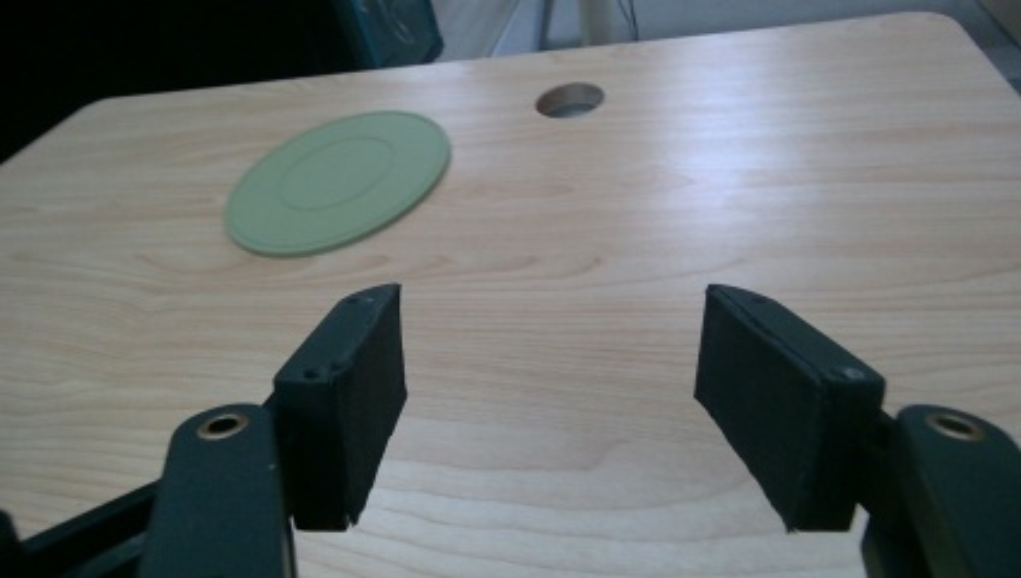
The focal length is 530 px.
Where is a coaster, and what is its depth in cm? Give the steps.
Location: (343, 179)
Opposite edges: (233, 235), (442, 131)
Apparent span = √((442 − 233)² + (235 − 131)²) = 233 px
Real span ≈ 15.4 cm
Distance = focal length × real span ÷ apparent span = 530 × 15.4 ÷ 233 = 35.0 cm
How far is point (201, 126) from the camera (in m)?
0.47
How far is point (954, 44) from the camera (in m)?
0.32
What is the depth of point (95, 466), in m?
0.24
